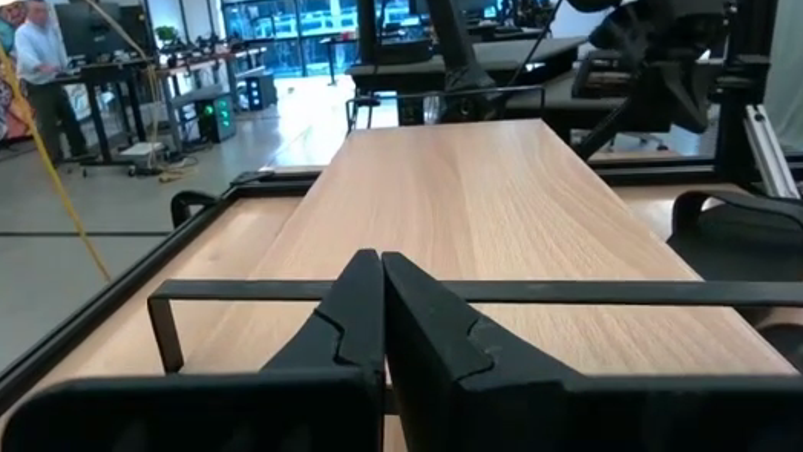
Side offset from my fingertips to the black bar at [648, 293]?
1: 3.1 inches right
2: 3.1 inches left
1: 3.1 inches right
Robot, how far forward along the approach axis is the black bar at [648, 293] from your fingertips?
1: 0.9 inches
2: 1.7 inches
1: 0.9 inches
